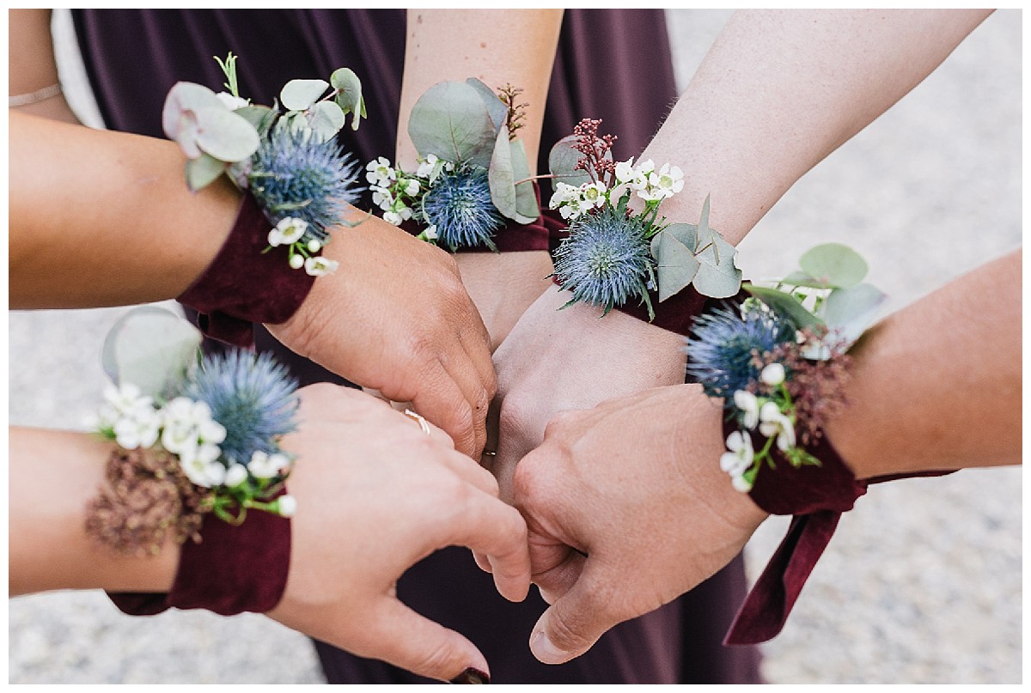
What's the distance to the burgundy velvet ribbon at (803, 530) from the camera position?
Roughly 0.741 m.
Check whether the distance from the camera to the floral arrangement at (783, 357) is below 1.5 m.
Yes.
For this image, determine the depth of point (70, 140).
Roughly 0.704 m.
